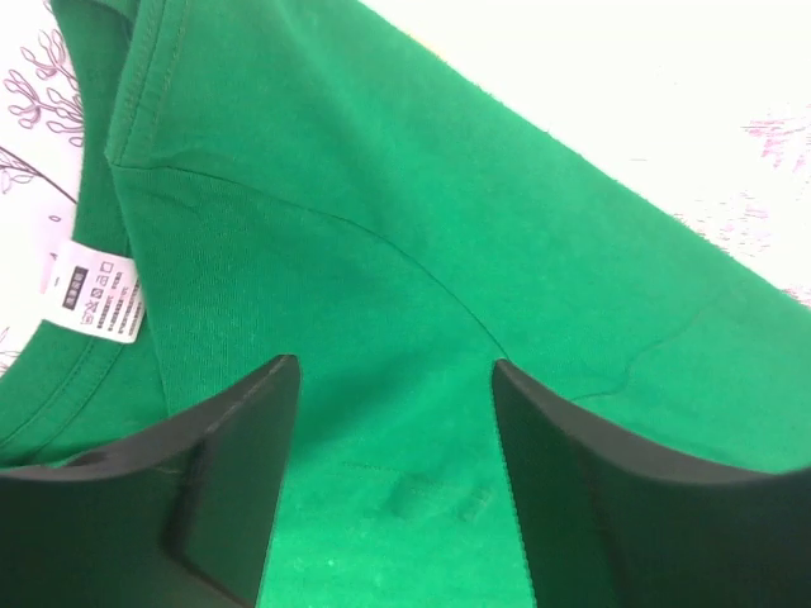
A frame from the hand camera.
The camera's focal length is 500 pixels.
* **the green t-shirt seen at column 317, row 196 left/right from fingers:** 2.7cm left.
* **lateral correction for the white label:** 9.8cm left.
